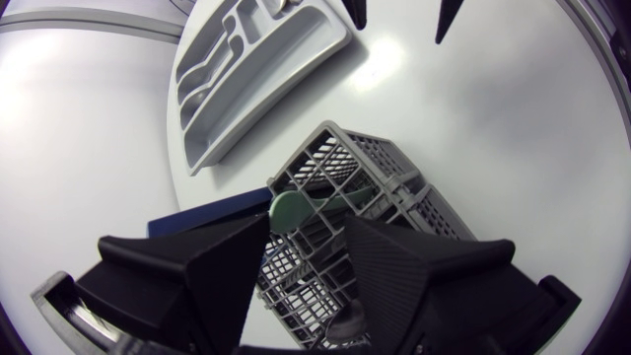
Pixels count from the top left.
1. What depth would a depth sensor at the camera report for the pale green utensil at pixel 291,209? Give it in centimetres.
The depth is 12.3 cm.
2. What is the distance between the camera and the point at 140,126? Give it in centimetres.
The camera is 60.2 cm from the point at 140,126.
3. Camera-to-point at 326,49 range? Give it in centimetres.
The camera is 21.8 cm from the point at 326,49.
